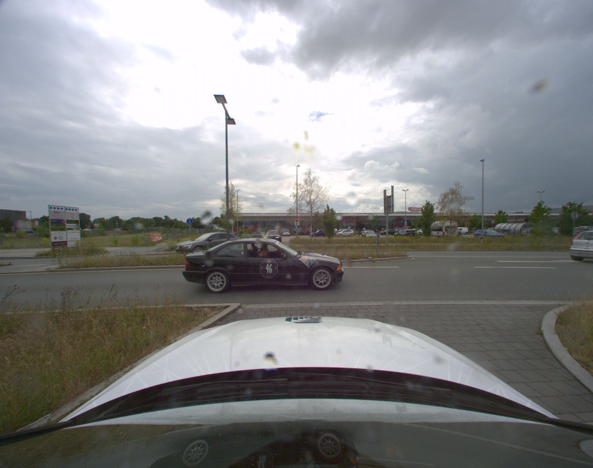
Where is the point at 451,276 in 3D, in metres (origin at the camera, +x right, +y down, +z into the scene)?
(4.98, 1.42, 7.34)

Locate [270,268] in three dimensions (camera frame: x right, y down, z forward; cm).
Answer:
(-76, 91, 570)

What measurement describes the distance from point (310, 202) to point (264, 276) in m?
17.8

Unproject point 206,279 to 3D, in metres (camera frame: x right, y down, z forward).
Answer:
(-2.44, 1.19, 5.72)

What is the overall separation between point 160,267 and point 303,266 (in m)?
6.56

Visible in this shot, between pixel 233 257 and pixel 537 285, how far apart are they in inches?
326

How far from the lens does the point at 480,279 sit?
22.6 feet

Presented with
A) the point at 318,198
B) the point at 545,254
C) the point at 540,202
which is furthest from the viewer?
the point at 540,202

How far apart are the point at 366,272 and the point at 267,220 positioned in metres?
62.3

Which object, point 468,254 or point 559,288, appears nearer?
point 559,288

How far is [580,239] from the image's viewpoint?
9.87 meters

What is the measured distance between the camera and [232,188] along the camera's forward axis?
2491 centimetres

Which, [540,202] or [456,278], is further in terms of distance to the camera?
[540,202]

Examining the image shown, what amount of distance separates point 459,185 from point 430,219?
609 cm

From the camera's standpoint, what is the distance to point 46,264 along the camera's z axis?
10.7 metres

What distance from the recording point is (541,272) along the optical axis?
778 cm

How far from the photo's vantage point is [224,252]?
275 inches

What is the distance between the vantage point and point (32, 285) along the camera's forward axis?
268 inches

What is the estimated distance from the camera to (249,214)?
63.6 meters

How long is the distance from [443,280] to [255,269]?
18.4 ft

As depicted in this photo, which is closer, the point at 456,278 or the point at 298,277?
the point at 298,277

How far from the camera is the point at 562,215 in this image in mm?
27365

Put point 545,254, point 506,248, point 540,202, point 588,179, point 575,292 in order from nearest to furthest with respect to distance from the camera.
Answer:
point 588,179 → point 575,292 → point 545,254 → point 506,248 → point 540,202
